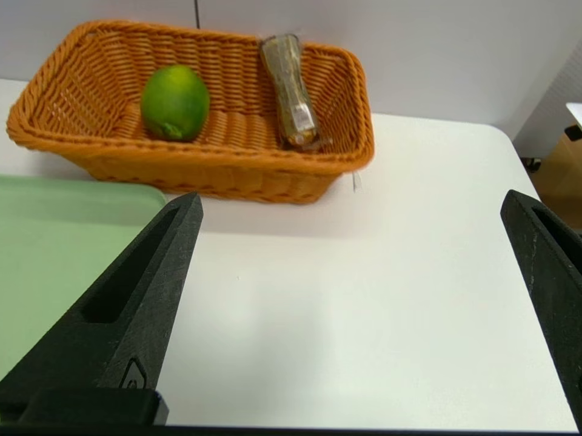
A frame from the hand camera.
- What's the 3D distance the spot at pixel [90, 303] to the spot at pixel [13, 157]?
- The distance is about 418mm.
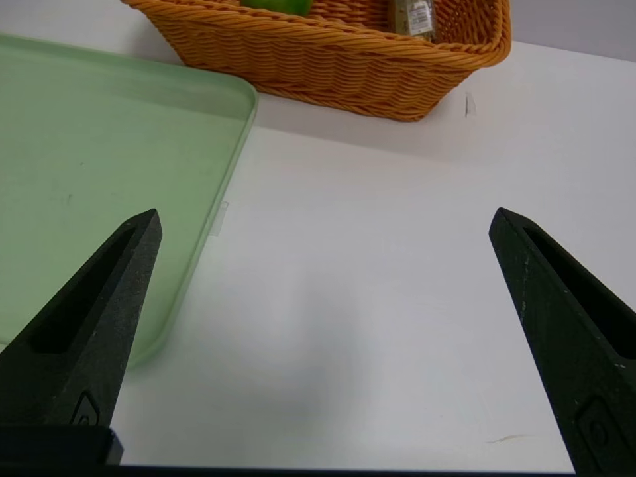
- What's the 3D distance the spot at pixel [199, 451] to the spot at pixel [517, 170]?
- The distance is about 322mm.
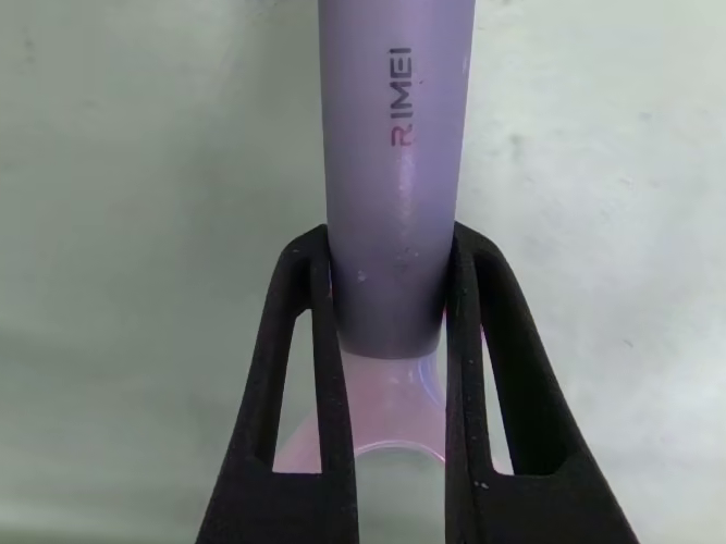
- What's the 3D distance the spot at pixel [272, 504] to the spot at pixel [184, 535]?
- The distance is about 103mm.
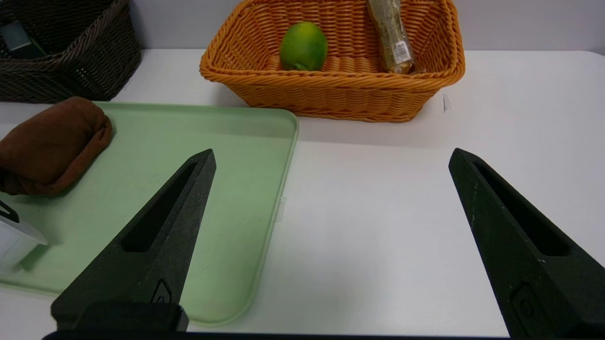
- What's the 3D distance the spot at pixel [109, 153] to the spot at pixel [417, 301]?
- The distance is about 412mm.
